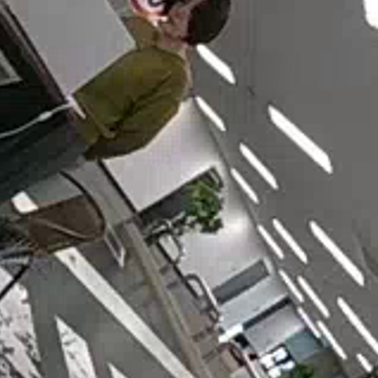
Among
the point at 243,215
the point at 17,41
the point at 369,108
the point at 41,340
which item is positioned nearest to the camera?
the point at 17,41

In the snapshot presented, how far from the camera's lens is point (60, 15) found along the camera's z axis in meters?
1.34

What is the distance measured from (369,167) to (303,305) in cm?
338.3

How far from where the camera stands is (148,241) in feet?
23.10

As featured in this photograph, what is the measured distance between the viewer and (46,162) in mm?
1611

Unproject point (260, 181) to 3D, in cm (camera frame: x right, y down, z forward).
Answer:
(104.4, -10.7, 773.6)

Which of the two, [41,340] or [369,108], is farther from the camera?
[369,108]

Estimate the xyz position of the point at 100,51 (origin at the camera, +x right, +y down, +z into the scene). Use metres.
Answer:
(-0.232, -0.362, 1.340)

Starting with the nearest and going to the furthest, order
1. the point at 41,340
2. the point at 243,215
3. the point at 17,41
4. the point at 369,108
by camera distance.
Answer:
the point at 17,41 → the point at 41,340 → the point at 369,108 → the point at 243,215

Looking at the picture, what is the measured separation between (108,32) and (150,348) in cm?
458.9

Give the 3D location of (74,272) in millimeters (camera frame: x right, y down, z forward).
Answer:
(-983, 714, 4394)

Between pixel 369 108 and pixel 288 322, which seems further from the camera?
pixel 288 322

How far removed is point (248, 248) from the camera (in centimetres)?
754.6

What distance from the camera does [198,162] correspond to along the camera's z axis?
7.25 meters

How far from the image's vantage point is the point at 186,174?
721.5 centimetres

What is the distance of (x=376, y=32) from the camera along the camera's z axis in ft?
11.61

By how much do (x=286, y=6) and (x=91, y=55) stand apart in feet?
12.23

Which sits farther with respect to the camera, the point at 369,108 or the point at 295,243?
the point at 295,243

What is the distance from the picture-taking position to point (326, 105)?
5044mm

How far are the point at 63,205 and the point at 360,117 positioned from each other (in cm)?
309.0

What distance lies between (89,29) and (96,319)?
127.64 inches

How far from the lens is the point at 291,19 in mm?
4684

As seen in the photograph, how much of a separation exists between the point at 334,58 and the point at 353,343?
16.794ft
